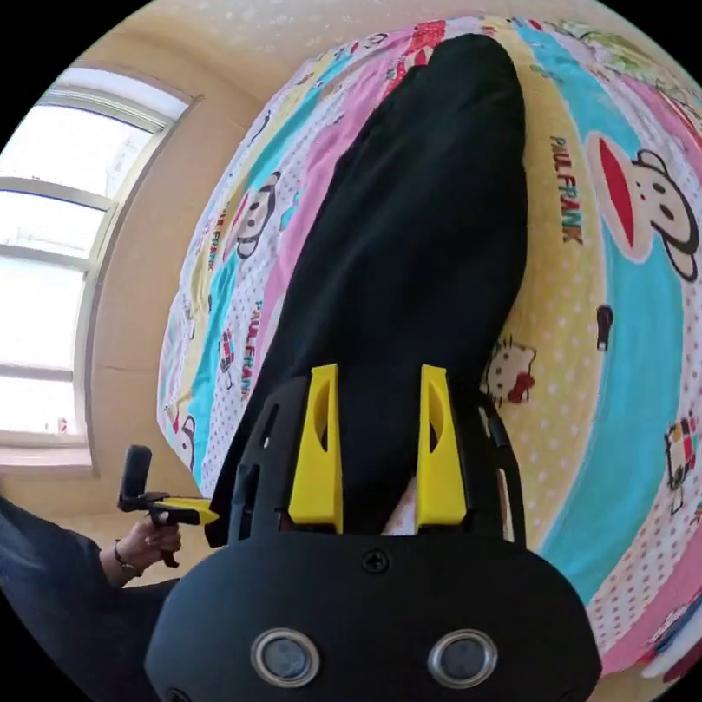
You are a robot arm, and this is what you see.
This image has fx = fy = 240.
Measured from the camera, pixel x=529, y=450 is 14 cm away.
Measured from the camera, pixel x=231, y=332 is 43 cm away.
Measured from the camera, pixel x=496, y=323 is 16 cm away.
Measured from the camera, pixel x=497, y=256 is 16 cm away.
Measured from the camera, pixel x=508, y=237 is 16 cm away.
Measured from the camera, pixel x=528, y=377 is 15 cm away.
